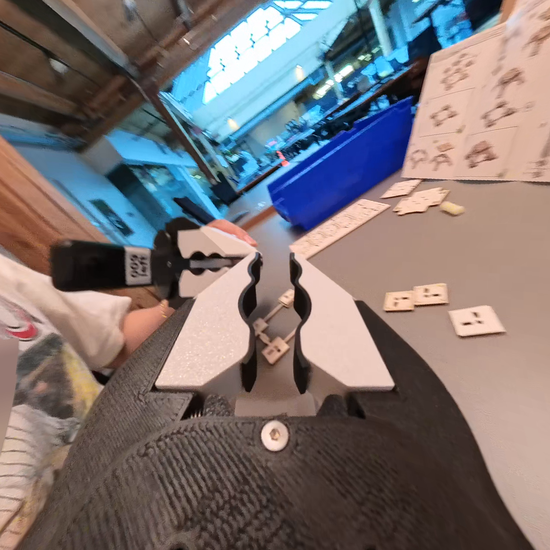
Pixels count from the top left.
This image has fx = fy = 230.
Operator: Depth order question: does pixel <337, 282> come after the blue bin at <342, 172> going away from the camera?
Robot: no
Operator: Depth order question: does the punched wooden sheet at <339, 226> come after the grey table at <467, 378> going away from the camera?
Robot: yes
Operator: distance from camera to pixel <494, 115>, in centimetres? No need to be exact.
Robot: around 26 cm
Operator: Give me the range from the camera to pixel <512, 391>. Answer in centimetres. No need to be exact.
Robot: around 12 cm
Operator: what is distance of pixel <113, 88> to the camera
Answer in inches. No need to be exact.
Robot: around 161 in
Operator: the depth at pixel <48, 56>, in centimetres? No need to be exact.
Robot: around 302 cm
